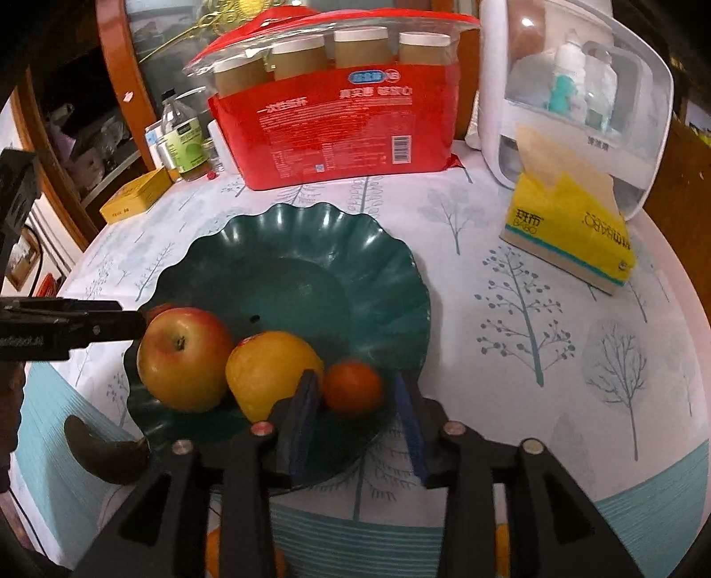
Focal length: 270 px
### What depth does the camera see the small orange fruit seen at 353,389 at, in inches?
The camera is 4.2 inches from the small orange fruit seen at 353,389.

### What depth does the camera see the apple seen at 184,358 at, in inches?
The camera is 4.9 inches from the apple seen at 184,358.

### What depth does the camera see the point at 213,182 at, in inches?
The camera is 15.1 inches from the point at 213,182.

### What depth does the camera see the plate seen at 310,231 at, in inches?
The camera is 9.2 inches from the plate seen at 310,231.

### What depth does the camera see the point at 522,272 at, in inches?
The camera is 7.9 inches from the point at 522,272.

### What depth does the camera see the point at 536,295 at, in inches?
The camera is 7.3 inches from the point at 536,295.

